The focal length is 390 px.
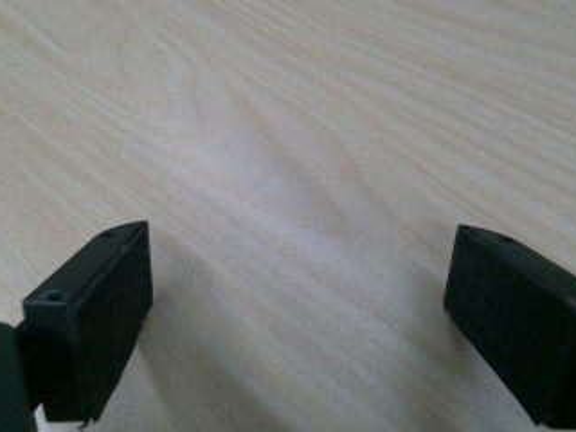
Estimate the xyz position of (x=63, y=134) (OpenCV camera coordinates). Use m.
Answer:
(-0.076, -0.028, 0.126)

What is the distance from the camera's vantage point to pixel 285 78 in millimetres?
145

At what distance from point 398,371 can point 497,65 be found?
12.3 cm

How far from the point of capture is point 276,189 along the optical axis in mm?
121

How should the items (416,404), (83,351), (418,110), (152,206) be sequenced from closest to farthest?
(83,351) → (416,404) → (152,206) → (418,110)

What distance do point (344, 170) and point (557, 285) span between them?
0.071 meters

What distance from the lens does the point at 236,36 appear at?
0.154 m

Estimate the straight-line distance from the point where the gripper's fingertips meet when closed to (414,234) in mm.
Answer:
36

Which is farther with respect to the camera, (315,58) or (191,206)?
(315,58)

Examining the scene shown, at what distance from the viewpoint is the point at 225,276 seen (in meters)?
0.107

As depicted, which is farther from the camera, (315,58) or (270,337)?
(315,58)

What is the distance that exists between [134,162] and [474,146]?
11.2 centimetres

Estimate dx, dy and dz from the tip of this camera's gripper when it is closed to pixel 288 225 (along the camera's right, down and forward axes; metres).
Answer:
(-0.001, -0.004, 0.003)

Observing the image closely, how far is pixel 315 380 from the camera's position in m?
0.096

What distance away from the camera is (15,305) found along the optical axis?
0.099 meters

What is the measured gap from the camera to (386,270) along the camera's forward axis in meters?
0.111

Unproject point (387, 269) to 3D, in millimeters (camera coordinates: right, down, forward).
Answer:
(28, 15, 112)

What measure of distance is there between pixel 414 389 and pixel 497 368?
0.086ft

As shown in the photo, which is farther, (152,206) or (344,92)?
(344,92)

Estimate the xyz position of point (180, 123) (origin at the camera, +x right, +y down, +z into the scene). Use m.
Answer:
(-0.037, -0.032, 0.132)

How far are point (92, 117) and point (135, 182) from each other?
33mm

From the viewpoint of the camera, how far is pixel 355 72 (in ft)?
0.486

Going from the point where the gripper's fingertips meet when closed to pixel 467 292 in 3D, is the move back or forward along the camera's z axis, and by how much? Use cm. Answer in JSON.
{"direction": "back", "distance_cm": 2.8}

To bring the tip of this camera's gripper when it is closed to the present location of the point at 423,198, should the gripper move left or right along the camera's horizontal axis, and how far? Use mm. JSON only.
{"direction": "right", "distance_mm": 41}

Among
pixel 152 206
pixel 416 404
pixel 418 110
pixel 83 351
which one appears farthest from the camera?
pixel 418 110

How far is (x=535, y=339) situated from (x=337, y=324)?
46mm

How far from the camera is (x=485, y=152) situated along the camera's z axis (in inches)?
5.27
